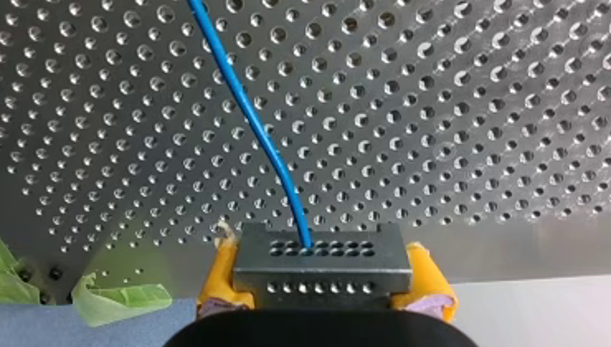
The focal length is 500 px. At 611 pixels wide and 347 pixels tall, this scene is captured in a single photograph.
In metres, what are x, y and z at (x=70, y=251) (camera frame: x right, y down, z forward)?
(-0.190, 0.064, 0.407)

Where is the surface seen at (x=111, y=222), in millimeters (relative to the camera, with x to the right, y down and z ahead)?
(-147, 37, 382)

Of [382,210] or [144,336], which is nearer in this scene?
[382,210]

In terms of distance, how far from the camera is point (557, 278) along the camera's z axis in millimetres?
378

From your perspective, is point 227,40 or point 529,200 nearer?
point 227,40

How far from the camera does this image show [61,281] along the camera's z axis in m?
0.430

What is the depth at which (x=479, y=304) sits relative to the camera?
40.9 cm

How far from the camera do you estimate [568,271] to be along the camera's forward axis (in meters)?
0.372

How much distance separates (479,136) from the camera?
0.309 metres

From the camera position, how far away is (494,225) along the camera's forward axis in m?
0.351

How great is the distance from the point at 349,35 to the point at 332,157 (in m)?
0.083

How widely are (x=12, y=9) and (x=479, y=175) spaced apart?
29.9cm

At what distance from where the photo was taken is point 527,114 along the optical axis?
29.7 centimetres

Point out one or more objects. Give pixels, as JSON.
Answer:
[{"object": "connector", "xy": [319, 260]}]

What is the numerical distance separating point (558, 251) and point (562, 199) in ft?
0.168

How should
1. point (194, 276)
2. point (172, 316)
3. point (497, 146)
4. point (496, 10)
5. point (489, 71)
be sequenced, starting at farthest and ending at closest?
point (172, 316), point (194, 276), point (497, 146), point (489, 71), point (496, 10)

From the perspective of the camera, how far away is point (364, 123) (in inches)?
12.30
